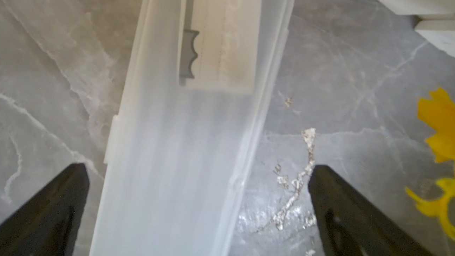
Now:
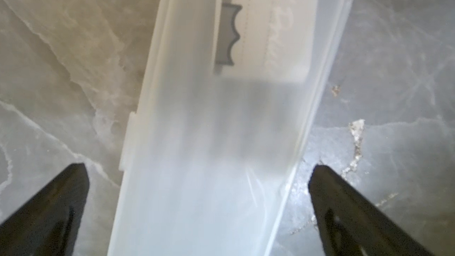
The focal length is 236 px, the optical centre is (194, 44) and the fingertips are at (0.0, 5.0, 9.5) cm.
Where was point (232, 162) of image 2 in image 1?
[198, 163]
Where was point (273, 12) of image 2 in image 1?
[223, 37]
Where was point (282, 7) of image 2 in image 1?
[230, 33]
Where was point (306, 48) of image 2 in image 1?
[251, 65]
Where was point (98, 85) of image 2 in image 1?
[92, 94]
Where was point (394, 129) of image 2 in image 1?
[342, 137]
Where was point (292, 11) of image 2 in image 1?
[238, 35]
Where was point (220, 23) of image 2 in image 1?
[182, 44]
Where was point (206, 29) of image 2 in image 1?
[172, 49]
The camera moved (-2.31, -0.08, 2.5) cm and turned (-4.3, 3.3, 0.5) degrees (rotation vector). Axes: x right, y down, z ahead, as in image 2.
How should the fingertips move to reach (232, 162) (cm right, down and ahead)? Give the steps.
Same point in image 1: (198, 163)
Lens distortion: small
Corrected for the turn = (198, 163) rotated by (4.3, -3.3, -0.5) degrees = (185, 142)
Disparity in x = 185 - 232 = -47 px
Pixels from centre = 185 - 194 = -9 px
Depth = (focal length * move right - pixels from centre * move ahead) / disparity = (236 * (-2.31) - (-9) * 2.5) / (-47) = (-545.16 - (-22.5)) / (-47) = -522.66 / (-47) = 11.1 cm
Right of the camera: about 1.8 cm
Down from the camera: about 5.2 cm
From the fingertips = (right, down, depth) - fingertips = (1.8, 5.2, 11.1) - (0.0, 5.0, 9.5) = (1.8, 0.2, 1.6) cm
Between the fingers? maybe
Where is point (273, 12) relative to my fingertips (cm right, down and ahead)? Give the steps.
Same point in image 1: (223, 37)
Lens distortion: small
Corrected for the turn = (223, 37) rotated by (4.3, -3.3, -0.5) degrees = (209, 19)
Disparity in x = 209 - 273 = -64 px
Pixels from centre = 209 - 194 = 15 px
Depth = (focal length * move right - pixels from centre * move ahead) / disparity = (236 * (-2.31) - 15 * 2.5) / (-64) = (-545.16 - 37.5) / (-64) = -582.66 / (-64) = 9.1 cm
Right of the camera = (x - centre x) * depth / focal length = (273 - 194) * 9.1 / 236 = 3.0 cm
Down from the camera = (y - centre y) * depth / focal length = (12 - 44) * 9.1 / 236 = -1.2 cm
From the fingertips = (right, down, depth) - fingertips = (3.0, -1.2, 9.1) - (0.0, 5.0, 9.5) = (3.0, -6.2, -0.4) cm
Between the fingers? no
